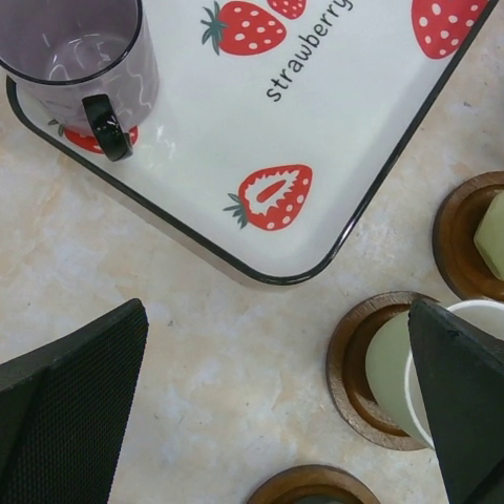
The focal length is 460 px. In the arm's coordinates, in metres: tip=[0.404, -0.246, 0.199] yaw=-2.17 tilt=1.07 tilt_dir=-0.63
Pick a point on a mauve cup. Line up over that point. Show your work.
Mauve cup: at (70, 46)
Spot straight below the gripper: (264, 328)
Error right in the image ≈ -0.139 m
Error up in the image ≈ 0.197 m
Image right, in the arm's axes = (cos(yaw), sin(yaw)) = (cos(-2.17), sin(-2.17)) = (-0.564, -0.826)
Image up, in the arm's axes = (-sin(yaw), cos(yaw)) = (0.826, -0.564)
Move = error right × image right + error up × image up = -0.139 × (-0.564, -0.826) + 0.197 × (0.826, -0.564) = (0.241, 0.004) m
Target = tip + move = (0.404, -0.246) + (0.241, 0.004) = (0.645, -0.242) m
Distance to move = √(0.241² + 0.004²) = 0.241 m
Lined up before moving (within 0.02 m)? 0.241 ≥ 0.02, so no
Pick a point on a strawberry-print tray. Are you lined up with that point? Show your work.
Strawberry-print tray: at (305, 79)
Spot straight below the gripper: (264, 328)
Error right in the image ≈ 0.031 m
Error up in the image ≈ 0.189 m
Image right, in the arm's axes = (cos(yaw), sin(yaw)) = (cos(-2.17), sin(-2.17)) = (-0.564, -0.826)
Image up, in the arm's axes = (-sin(yaw), cos(yaw)) = (0.826, -0.564)
Move = error right × image right + error up × image up = 0.031 × (-0.564, -0.826) + 0.189 × (0.826, -0.564) = (0.139, -0.132) m
Target = tip + move = (0.404, -0.246) + (0.139, -0.132) = (0.543, -0.378) m
Distance to move = √(0.139² + (-0.132)²) = 0.192 m
Lined up (within 0.02 m)? 0.192 ≥ 0.02, so no
